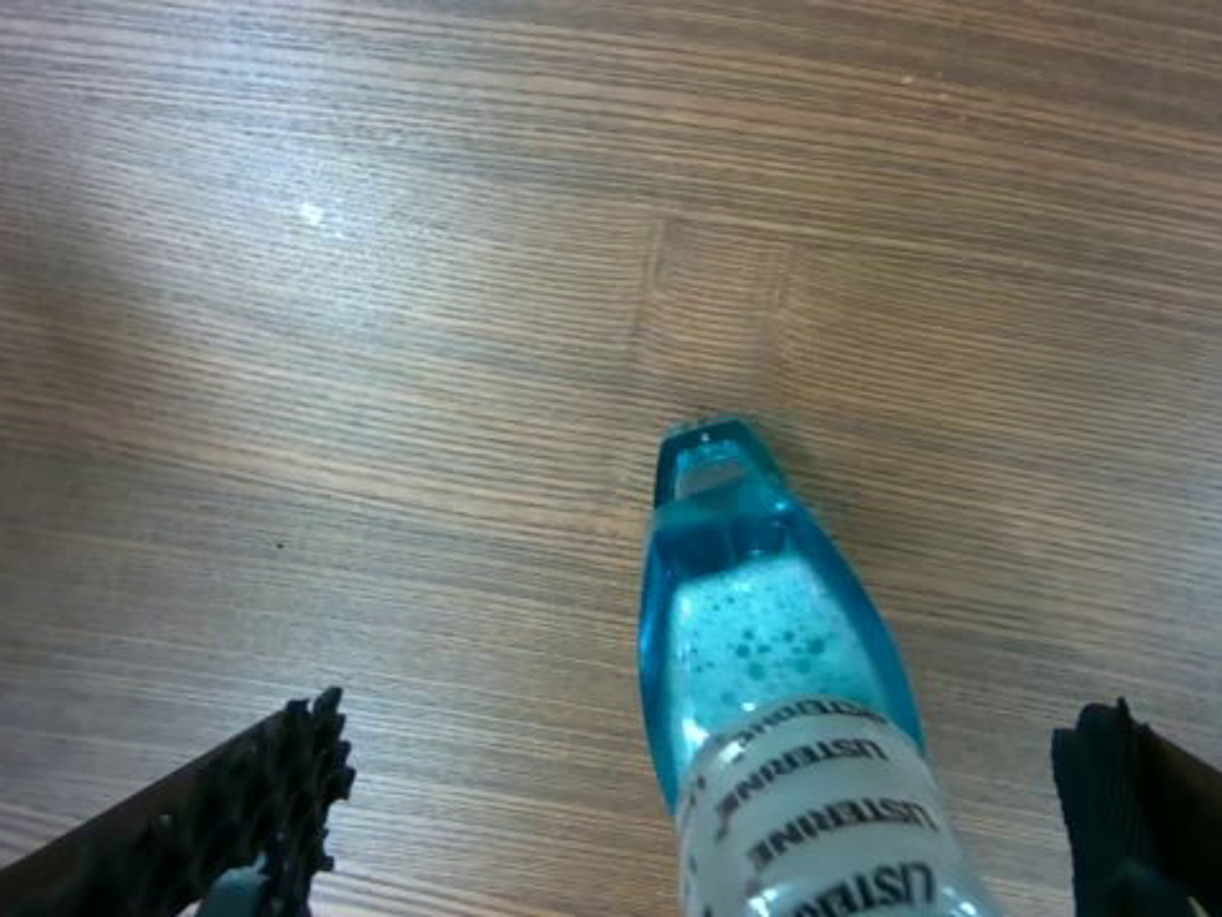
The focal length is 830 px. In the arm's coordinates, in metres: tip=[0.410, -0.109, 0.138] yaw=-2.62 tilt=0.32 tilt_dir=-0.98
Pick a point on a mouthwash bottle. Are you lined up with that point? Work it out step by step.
Mouthwash bottle: pixel (785, 737)
Where the gripper would land: (692, 753)
Error right in the image ≈ 0.010 m
Error up in the image ≈ 0.005 m
Image right, in the arm's axes = (cos(yaw), sin(yaw)) = (cos(-2.62), sin(-2.62)) = (-0.867, -0.498)
Image up, in the arm's axes = (-sin(yaw), cos(yaw)) = (0.498, -0.867)
Move = error right × image right + error up × image up = 0.010 × (-0.867, -0.498) + 0.005 × (0.498, -0.867) = (-0.006, -0.009) m
Target = tip + move = (0.410, -0.109) + (-0.006, -0.009) = (0.404, -0.118) m
Length of the move = √((-0.006)² + (-0.009)²) = 0.011 m
Lined up (within 0.02 m)? 0.011 < 0.02, so yes
